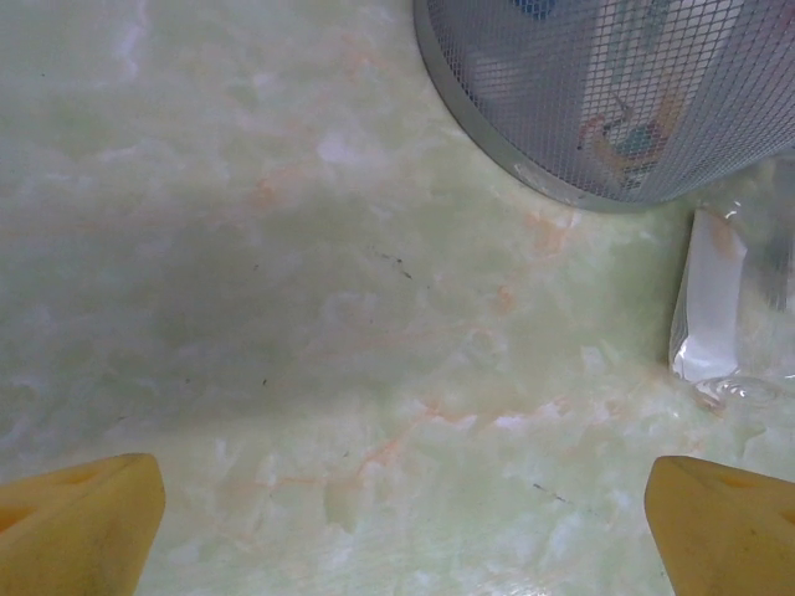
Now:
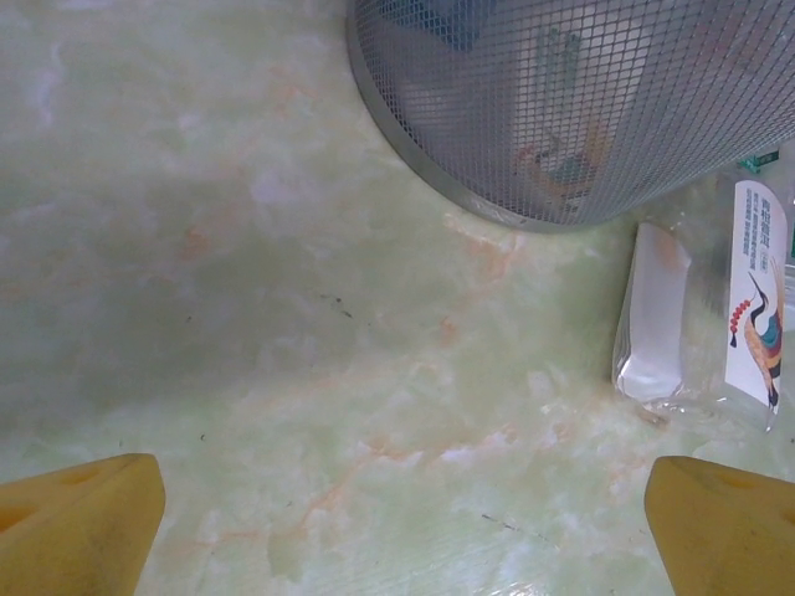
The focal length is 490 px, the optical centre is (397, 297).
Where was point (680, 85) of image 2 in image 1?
[768, 43]
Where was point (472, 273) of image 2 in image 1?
[529, 246]
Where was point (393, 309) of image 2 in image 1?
[451, 274]
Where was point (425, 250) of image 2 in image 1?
[484, 219]
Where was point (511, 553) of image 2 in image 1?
[561, 524]
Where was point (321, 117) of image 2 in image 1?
[387, 85]
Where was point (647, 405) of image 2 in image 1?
[705, 387]
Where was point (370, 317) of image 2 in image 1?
[429, 280]
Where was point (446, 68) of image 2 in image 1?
[520, 34]
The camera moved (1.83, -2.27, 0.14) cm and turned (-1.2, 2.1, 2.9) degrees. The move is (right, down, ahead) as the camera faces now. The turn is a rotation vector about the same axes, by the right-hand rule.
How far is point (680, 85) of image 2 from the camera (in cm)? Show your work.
Same point in image 1: (768, 43)
Lens distortion: small
With the camera's turn undone = (768, 43) rotated by (1.2, -2.1, -2.9) degrees = (731, 19)
Disparity in y = 19 − 85 = -66 px
Pixels from centre = 19 − 297 = -278 px
Depth = (focal length × move down − pixels from centre × move ahead) / disparity = (490 × (-2.27) − (-278) × 0.14) / (-66) = (-1112.3 − (-38.92)) / (-66) = -1073.38 / (-66) = 16.3 cm
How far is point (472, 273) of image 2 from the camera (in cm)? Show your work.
Same point in image 1: (529, 246)
Lens distortion: small
With the camera's turn undone = (529, 246) rotated by (1.2, -2.1, -2.9) degrees = (507, 230)
Disparity in y = 230 − 273 = -43 px
Pixels from centre = 230 − 297 = -67 px
Depth = (focal length × move down − pixels from centre × move ahead) / disparity = (490 × (-2.27) − (-67) × 0.14) / (-43) = (-1112.3 − (-9.38)) / (-43) = -1102.92 / (-43) = 25.6 cm
